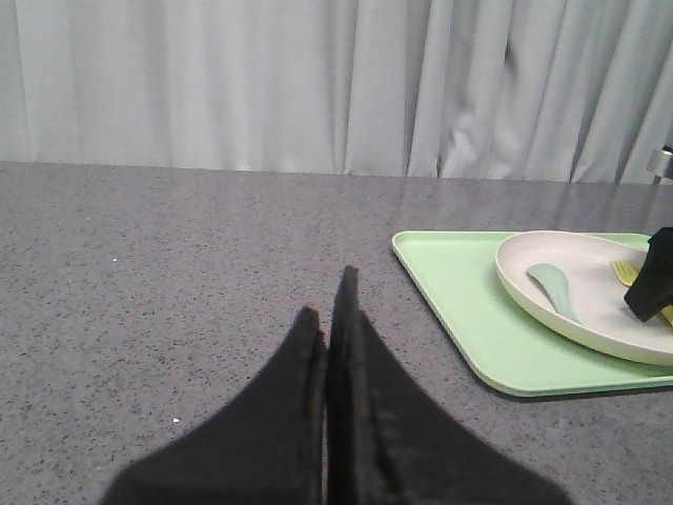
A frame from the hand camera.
Q: In this image, which is closer: the spot at pixel (34, 374) or the spot at pixel (612, 328)?
A: the spot at pixel (34, 374)
Q: Would you say the spot at pixel (101, 72) or the spot at pixel (598, 85) is farther from the camera?
A: the spot at pixel (598, 85)
Q: closer one? the spot at pixel (125, 378) / the spot at pixel (349, 132)
A: the spot at pixel (125, 378)
Q: How far into the scene is the spot at pixel (633, 428), counting from the camera?
A: 37.4 cm
